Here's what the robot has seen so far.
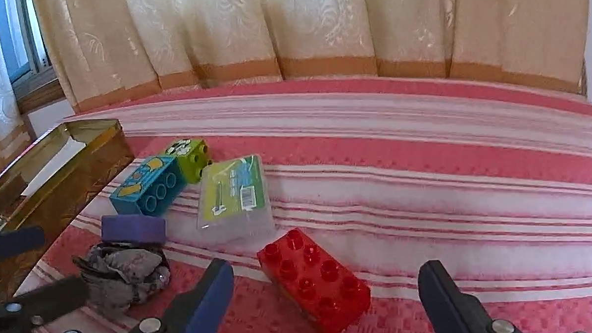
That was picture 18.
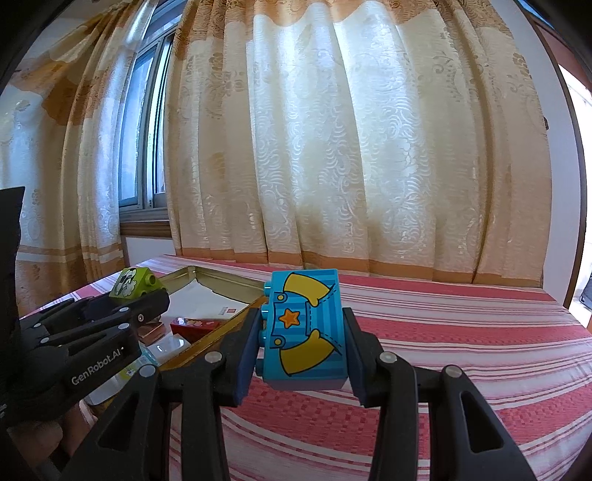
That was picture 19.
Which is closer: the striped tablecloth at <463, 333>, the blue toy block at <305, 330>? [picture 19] The blue toy block
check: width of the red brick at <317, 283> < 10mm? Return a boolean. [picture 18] False
